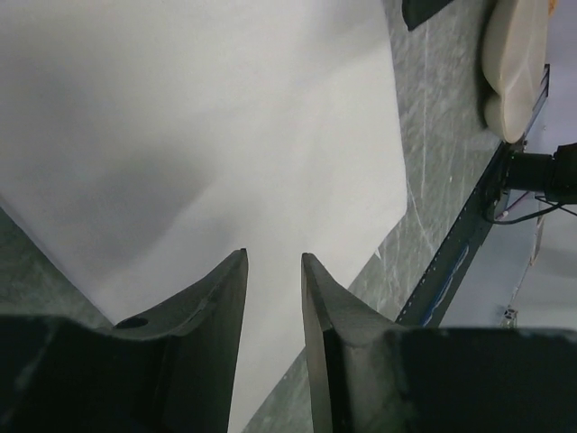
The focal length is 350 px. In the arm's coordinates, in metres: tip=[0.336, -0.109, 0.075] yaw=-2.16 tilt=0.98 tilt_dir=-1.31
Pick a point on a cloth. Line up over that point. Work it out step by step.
Cloth: pixel (177, 133)
Going straight down, the gripper lands at: (193, 232)
Gap right in the picture ≈ -0.007 m
Gap up in the picture ≈ 0.054 m
Picture right, in the arm's axes = (cos(yaw), sin(yaw)) = (cos(-2.16), sin(-2.16)) = (-0.556, -0.831)
Picture up, in the arm's axes = (-sin(yaw), cos(yaw)) = (0.831, -0.556)
Move = gap right · picture right + gap up · picture up = -0.007 · (-0.556, -0.831) + 0.054 · (0.831, -0.556) = (0.049, -0.024) m
Goal = tip + move = (0.336, -0.109) + (0.049, -0.024) = (0.385, -0.133) m
Distance to move = √(0.049² + (-0.024)²) = 0.055 m
Lined up before moving (within 0.02 m)? 0.055 ≥ 0.02, so no
